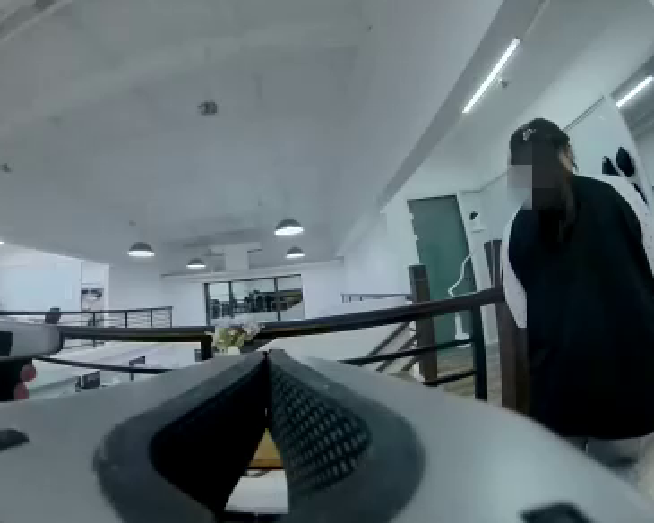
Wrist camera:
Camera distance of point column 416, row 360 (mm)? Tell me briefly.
The camera sees point column 416, row 360 at a depth of 2774 millimetres.
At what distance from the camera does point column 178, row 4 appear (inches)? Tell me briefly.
Seen from the camera, point column 178, row 4 lies at a depth of 57.8 inches.
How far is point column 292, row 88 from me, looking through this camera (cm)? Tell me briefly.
Point column 292, row 88 appears at a camera distance of 278.9 centimetres.
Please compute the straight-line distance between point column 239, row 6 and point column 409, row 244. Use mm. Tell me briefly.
Point column 239, row 6 and point column 409, row 244 sit about 3551 millimetres from each other.
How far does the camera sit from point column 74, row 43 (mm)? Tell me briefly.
The distance between the lens and point column 74, row 43 is 1360 millimetres.
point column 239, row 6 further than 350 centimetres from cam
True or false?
False
